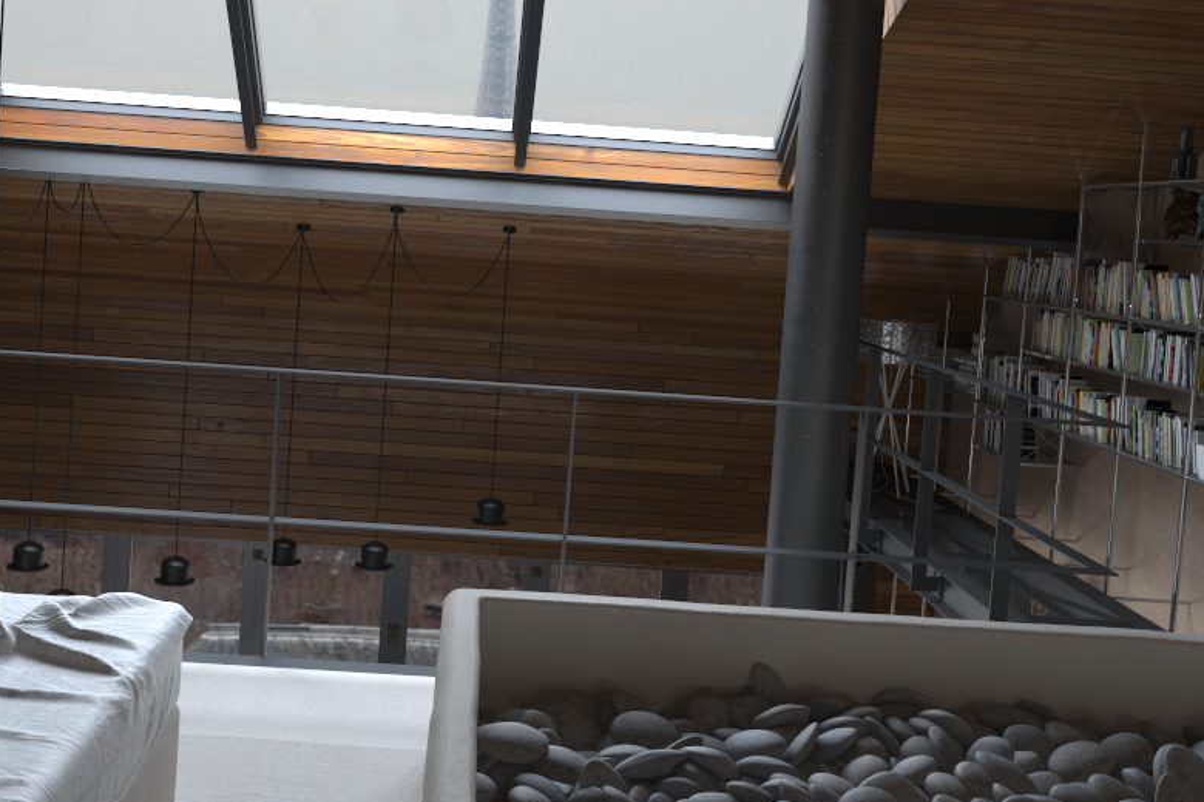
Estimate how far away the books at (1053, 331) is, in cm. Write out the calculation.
Endpoints: (1032, 333), (1080, 333)
True size ≈ 23.7 cm
Size in pixels = 1080 − 1032 = 48 px
Focal length ≈ 1370 px
Distance = focal length × true size ÷ size in pixels = 1370 × 23.7 ÷ 48 = 676.4 cm
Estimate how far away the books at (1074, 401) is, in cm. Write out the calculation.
Endpoints: (1071, 377), (1073, 432)
True size ≈ 26.7 cm
Size in pixels = √((1073 − 1071)² + (432 − 377)²) = 55 px
Distance = focal length × true size ÷ size in pixels = 1370 × 26.7 ÷ 55 = 665.1 cm
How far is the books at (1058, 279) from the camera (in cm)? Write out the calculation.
Endpoints: (1064, 254), (1054, 303)
True size ≈ 25.1 cm
Size in pixels = √((1064 − 1054)² + (303 − 254)²) = 50 px
Distance = focal length × true size ÷ size in pixels = 1370 × 25.1 ÷ 50 = 687.7 cm
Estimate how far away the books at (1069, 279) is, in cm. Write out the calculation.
Endpoints: (1068, 255), (1069, 305)
True size ≈ 24.2 cm
Size in pixels = √((1069 − 1068)² + (305 − 255)²) = 50 px
Distance = focal length × true size ÷ size in pixels = 1370 × 24.2 ÷ 50 = 663.1 cm
